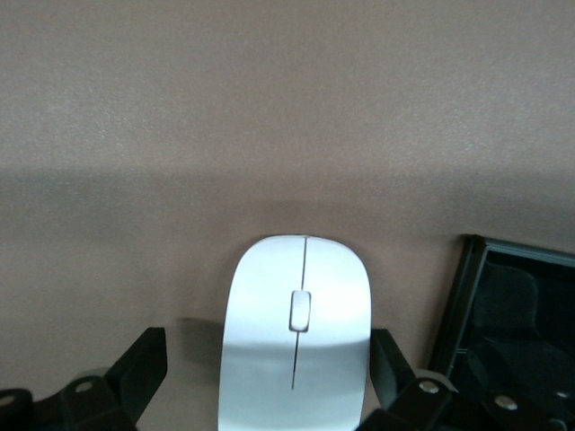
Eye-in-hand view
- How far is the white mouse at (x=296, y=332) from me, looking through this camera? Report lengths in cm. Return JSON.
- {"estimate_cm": 13}
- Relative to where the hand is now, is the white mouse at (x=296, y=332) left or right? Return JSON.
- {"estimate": "right"}
